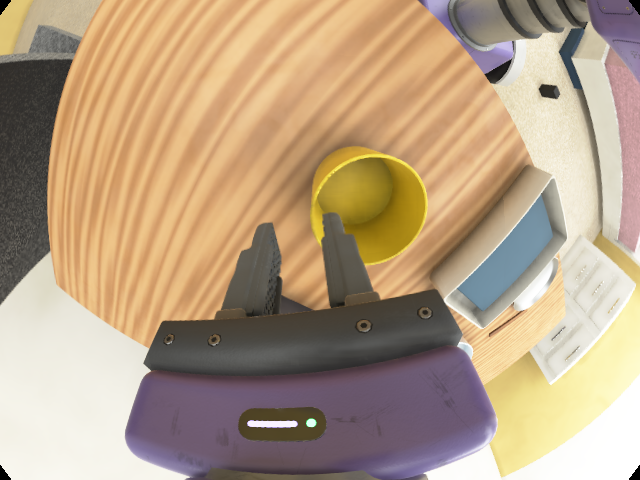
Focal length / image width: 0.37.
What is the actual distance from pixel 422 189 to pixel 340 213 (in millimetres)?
92

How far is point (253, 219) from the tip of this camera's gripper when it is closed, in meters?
0.104

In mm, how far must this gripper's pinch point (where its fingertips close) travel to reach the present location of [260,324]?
93

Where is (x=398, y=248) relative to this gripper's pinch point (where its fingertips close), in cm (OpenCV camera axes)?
(7.8, 0.9, 3.6)

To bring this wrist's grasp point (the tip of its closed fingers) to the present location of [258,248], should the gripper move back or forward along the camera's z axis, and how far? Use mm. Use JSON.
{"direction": "back", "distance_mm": 34}

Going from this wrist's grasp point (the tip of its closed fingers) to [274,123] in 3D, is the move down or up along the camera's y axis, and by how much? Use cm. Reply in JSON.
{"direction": "up", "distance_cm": 10.2}

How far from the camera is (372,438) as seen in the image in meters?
0.033

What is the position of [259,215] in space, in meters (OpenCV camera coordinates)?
(-0.062, -0.025, 0.236)

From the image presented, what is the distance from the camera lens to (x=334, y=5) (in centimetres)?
13.4

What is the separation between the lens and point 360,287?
8.5cm

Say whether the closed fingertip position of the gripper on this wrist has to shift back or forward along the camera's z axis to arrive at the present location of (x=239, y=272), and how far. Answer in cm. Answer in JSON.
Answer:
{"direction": "back", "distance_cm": 4.9}

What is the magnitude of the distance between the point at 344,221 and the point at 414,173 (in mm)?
99

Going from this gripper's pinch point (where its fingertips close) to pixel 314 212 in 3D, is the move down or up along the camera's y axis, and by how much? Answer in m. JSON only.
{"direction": "up", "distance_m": 0.019}

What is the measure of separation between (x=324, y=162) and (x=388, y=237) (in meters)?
0.087

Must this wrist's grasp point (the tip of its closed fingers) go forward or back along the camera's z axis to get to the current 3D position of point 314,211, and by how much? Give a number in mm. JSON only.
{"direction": "forward", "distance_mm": 32}

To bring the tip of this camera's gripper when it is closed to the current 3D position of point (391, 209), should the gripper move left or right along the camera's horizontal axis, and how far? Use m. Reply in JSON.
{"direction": "right", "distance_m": 0.082}

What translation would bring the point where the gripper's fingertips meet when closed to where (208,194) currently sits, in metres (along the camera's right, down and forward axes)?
(-0.101, -0.044, 0.066)

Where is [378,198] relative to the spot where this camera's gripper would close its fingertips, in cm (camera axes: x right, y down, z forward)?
(7.0, -3.9, 7.3)

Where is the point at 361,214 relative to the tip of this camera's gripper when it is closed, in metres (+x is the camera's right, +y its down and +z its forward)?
(0.054, -0.023, 0.081)

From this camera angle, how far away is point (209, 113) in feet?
0.585
